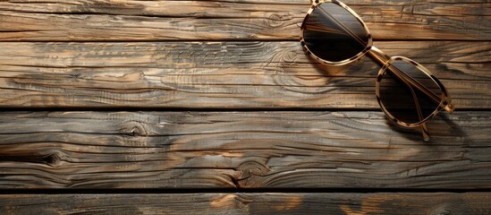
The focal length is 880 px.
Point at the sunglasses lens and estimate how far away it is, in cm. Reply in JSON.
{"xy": [334, 33], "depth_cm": 69.7}
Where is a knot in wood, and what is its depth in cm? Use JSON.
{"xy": [252, 171], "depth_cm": 69.3}
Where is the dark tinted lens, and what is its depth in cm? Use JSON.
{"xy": [409, 93], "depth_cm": 69.0}
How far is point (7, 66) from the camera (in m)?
0.705
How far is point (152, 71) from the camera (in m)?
0.705
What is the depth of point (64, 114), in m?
0.699
